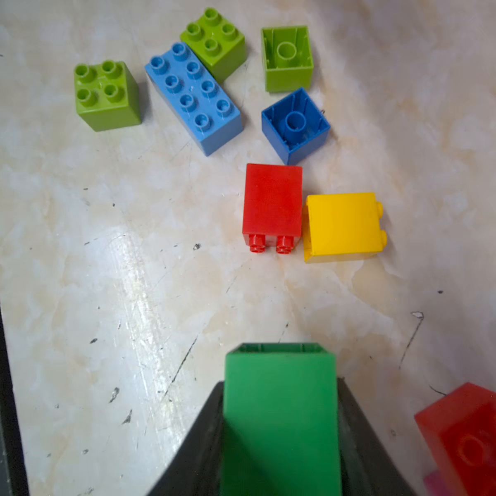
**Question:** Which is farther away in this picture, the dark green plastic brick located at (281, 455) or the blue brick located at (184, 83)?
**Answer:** The blue brick

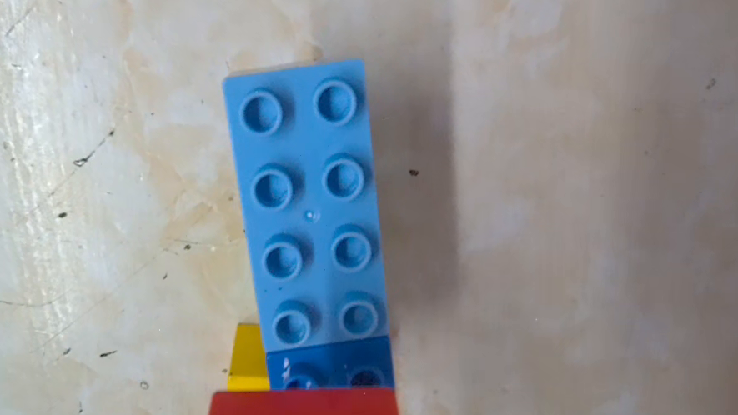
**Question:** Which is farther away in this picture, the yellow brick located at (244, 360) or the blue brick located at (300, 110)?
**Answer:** The yellow brick

